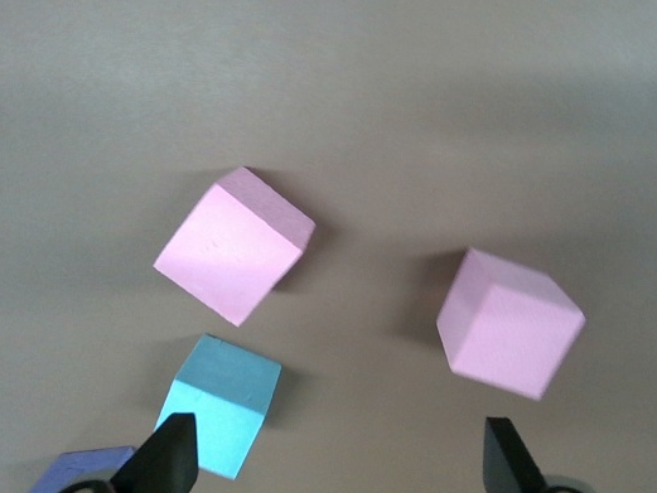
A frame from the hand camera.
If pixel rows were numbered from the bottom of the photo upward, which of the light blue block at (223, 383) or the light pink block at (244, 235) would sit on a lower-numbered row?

The light blue block.

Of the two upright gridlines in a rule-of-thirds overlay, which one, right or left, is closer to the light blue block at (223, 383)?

Left.

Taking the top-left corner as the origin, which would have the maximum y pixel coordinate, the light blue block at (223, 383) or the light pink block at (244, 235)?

The light blue block.

